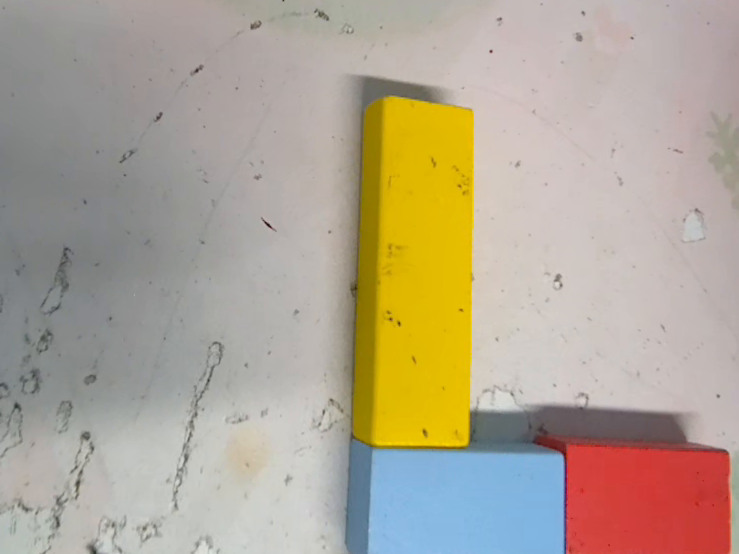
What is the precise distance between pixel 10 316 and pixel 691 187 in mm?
223

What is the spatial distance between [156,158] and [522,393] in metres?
0.129

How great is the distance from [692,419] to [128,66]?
0.211m

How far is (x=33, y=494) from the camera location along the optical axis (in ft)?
0.540

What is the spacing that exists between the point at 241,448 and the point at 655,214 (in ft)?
0.514

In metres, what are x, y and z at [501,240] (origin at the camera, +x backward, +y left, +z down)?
(-0.218, -0.039, -0.012)

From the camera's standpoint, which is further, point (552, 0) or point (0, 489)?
point (552, 0)

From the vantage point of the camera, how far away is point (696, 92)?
0.252 m

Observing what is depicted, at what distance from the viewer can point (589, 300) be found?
0.758 feet

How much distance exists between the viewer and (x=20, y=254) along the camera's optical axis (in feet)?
0.532

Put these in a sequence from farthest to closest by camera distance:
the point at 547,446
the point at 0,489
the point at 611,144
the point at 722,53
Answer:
the point at 722,53 > the point at 611,144 > the point at 547,446 > the point at 0,489

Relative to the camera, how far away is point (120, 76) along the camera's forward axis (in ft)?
0.562

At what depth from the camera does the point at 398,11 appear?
204 millimetres

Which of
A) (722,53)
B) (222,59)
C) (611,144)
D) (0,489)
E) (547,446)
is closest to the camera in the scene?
(0,489)

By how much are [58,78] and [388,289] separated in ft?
0.339

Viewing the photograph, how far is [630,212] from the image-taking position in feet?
0.783

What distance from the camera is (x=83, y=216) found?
0.168 metres

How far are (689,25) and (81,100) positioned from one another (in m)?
0.213

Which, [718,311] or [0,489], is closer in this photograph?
[0,489]

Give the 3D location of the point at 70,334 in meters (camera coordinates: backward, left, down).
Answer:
(-0.167, 0.077, 0.014)

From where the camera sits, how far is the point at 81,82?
16.7 centimetres

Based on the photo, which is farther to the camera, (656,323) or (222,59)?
(656,323)

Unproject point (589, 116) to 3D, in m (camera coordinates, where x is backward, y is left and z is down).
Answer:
(-0.232, -0.072, -0.051)
